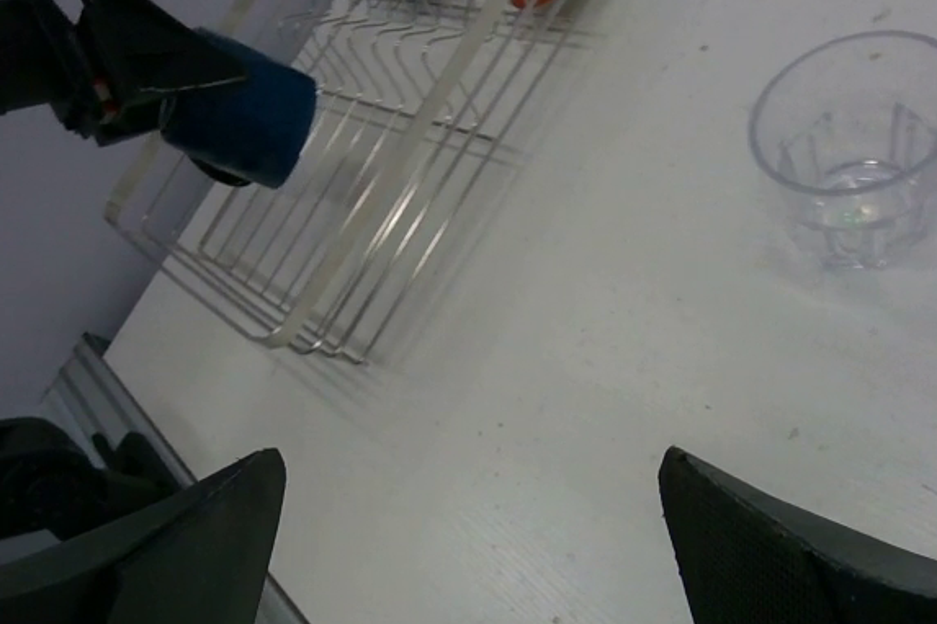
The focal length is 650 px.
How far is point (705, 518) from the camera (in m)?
0.119
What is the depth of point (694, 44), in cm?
43.6
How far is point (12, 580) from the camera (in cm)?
7.1
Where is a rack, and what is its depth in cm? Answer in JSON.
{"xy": [363, 213], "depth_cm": 39.9}
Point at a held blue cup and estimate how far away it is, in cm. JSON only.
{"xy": [241, 123], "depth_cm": 44.3}
